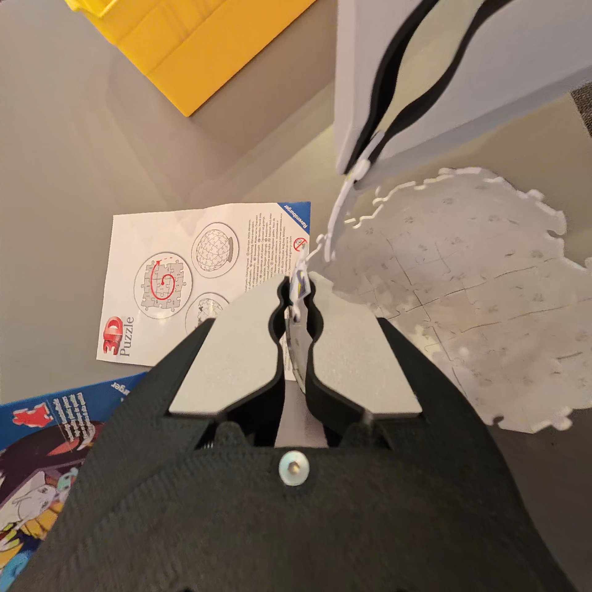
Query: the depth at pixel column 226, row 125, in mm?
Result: 239 mm
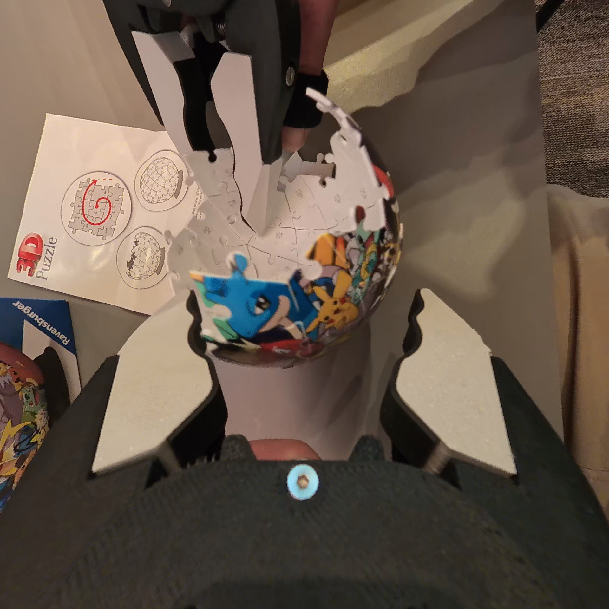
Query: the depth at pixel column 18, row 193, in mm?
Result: 224 mm
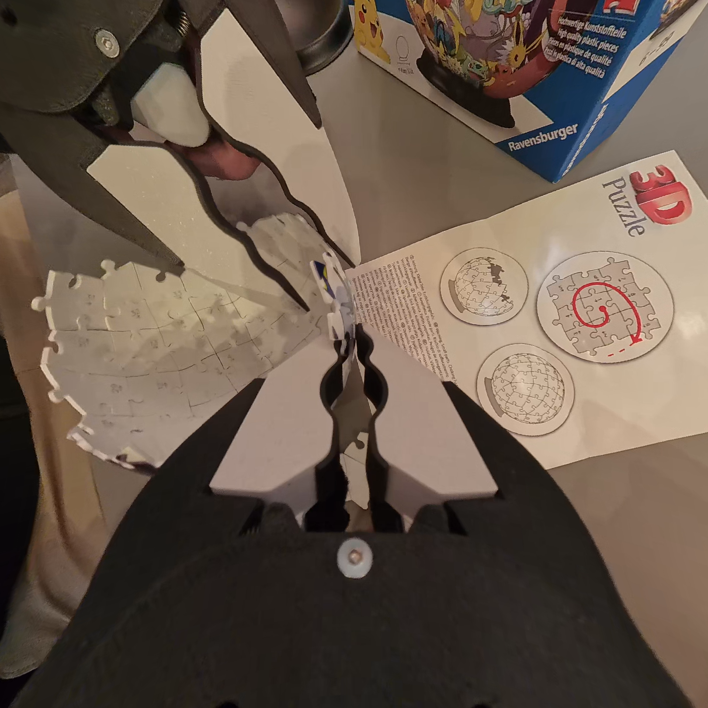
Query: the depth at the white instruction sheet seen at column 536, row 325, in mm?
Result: 170 mm
